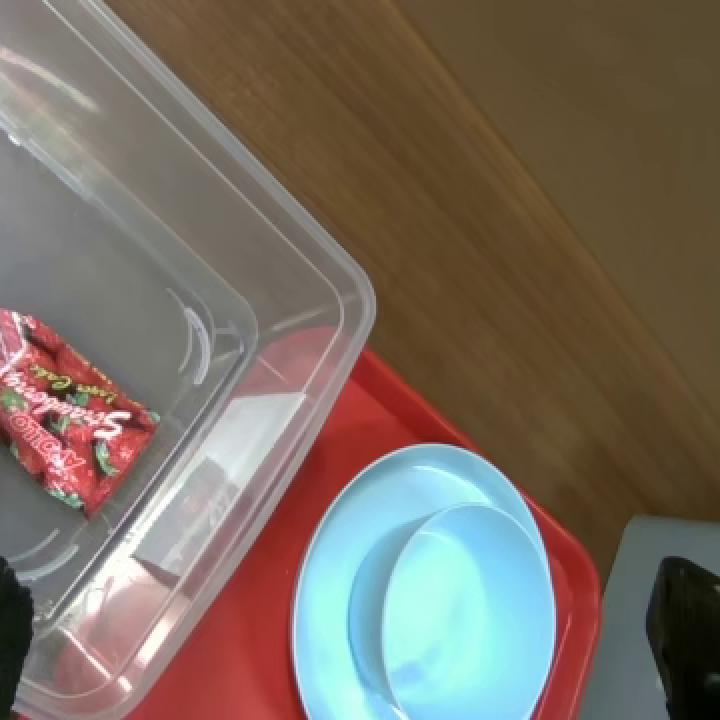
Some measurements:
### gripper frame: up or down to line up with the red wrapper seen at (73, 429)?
Down

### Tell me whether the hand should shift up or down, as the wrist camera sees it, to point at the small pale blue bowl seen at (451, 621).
Down

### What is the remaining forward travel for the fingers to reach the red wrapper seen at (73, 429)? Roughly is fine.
16 centimeters

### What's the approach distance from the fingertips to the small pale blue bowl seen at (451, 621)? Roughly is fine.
21 centimeters

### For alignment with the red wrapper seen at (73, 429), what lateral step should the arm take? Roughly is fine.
Left 11 centimeters

